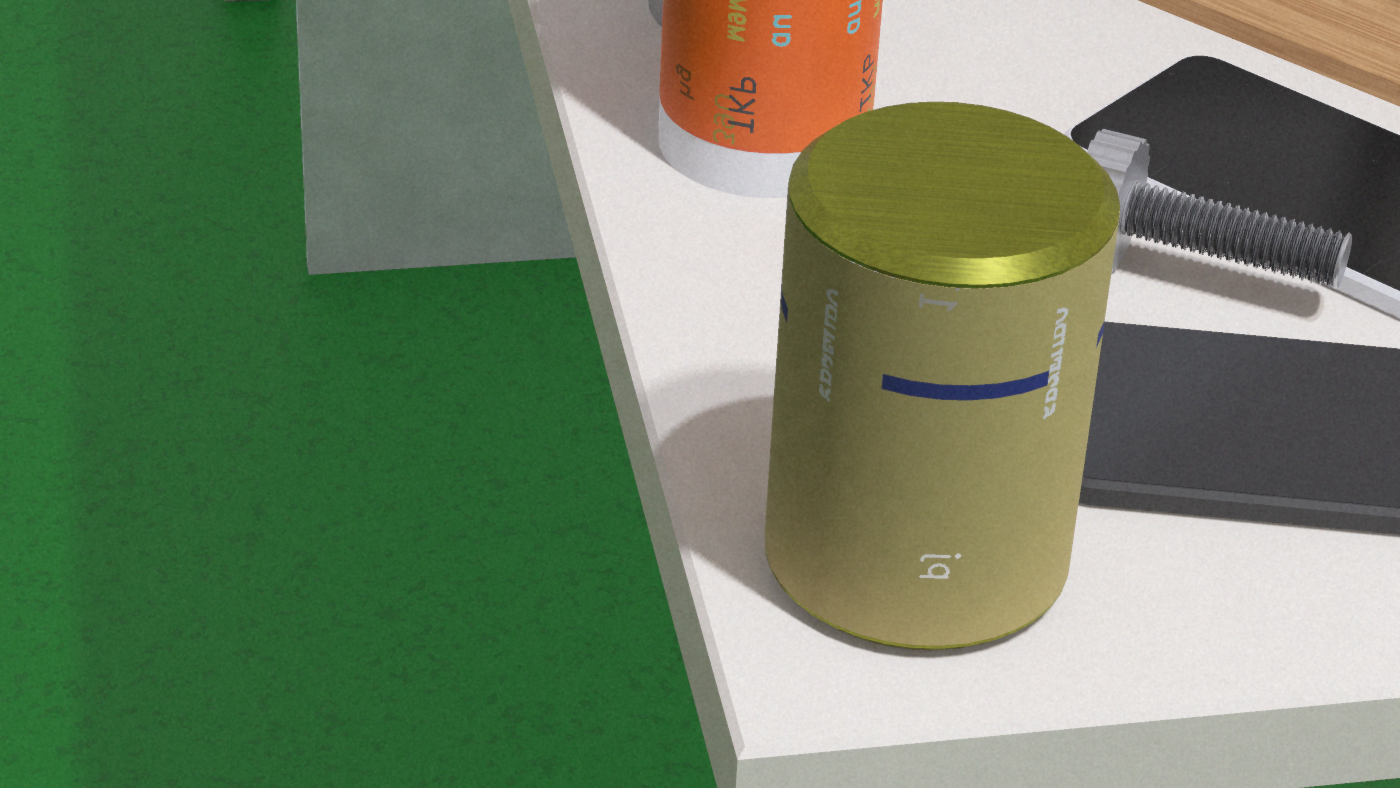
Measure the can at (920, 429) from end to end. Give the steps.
Actual size ≈ 12.7 cm
Edges: (890, 646), (967, 103)
Size in the image = √((967 − 890)² + (646 − 103)²) = 548 px
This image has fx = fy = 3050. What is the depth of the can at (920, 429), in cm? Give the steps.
Distance from the camera = focal length × actual size / size in the image = 3050 × 12.7 / 548 = 70.7 cm
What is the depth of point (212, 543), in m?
2.156
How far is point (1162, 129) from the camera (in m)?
0.898
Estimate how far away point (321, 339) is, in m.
2.364
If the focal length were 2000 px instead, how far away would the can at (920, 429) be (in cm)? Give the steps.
Distance from the camera = focal length × actual size / size in the image = 2000 × 12.7 / 548 = 46.4 cm
